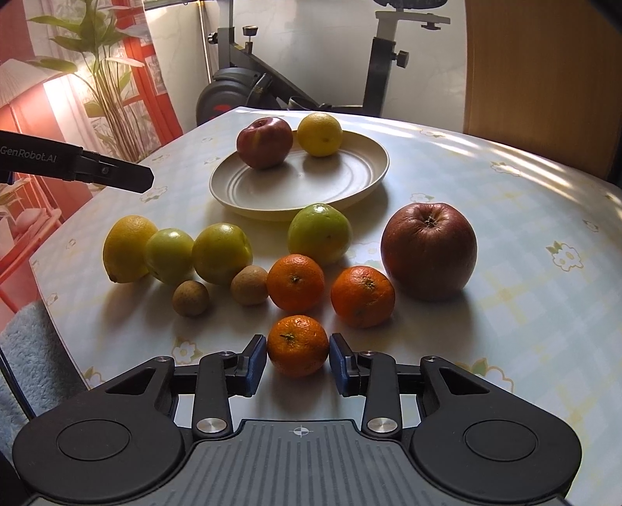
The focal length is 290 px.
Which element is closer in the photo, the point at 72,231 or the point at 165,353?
the point at 165,353

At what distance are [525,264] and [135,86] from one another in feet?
3.286

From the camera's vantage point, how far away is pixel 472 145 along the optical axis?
347 mm

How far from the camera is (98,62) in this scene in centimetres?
50.6

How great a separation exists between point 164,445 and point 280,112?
0.614 m

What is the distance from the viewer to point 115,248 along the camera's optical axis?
0.701 ft

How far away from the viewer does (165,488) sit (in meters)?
0.037

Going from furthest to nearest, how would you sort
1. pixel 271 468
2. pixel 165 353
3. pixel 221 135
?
pixel 221 135
pixel 165 353
pixel 271 468

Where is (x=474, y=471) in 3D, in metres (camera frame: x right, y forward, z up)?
(0.033, 0.037, -0.037)

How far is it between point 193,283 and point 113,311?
0.099 metres

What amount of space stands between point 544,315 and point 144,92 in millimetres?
1038

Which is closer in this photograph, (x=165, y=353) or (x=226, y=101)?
(x=165, y=353)

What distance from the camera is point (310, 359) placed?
133 mm

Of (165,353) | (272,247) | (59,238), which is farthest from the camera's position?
(59,238)

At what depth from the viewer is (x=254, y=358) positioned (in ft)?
0.366

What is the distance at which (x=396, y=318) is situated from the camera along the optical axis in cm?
18.2

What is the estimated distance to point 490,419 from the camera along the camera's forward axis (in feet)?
0.165

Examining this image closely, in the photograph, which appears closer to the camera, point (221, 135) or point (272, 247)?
point (272, 247)

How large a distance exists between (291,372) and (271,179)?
0.245 meters

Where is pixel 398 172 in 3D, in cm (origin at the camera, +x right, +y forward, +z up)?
(11.7, 30.9, 11.6)

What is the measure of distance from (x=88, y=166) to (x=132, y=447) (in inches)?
5.95

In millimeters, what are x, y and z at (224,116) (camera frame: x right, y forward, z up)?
(-174, 603, 369)

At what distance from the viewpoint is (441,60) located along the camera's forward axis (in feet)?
2.402
